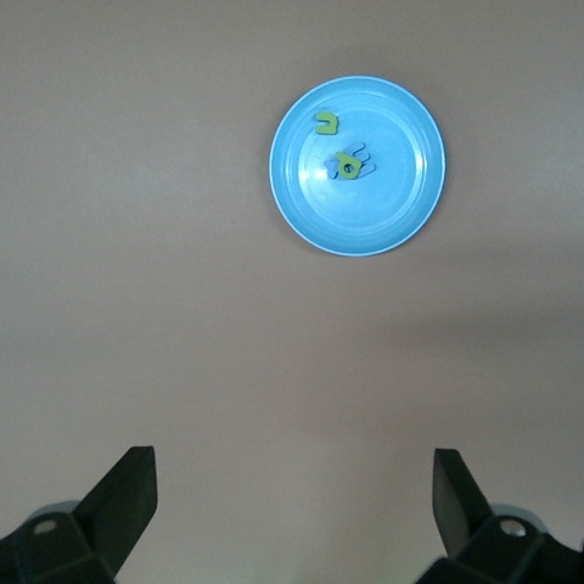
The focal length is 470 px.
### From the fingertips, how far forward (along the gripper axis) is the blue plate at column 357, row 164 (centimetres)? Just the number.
39.4

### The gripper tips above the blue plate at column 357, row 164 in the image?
no

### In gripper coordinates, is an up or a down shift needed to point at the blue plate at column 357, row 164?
up

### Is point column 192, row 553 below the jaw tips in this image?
yes

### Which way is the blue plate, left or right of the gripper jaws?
right

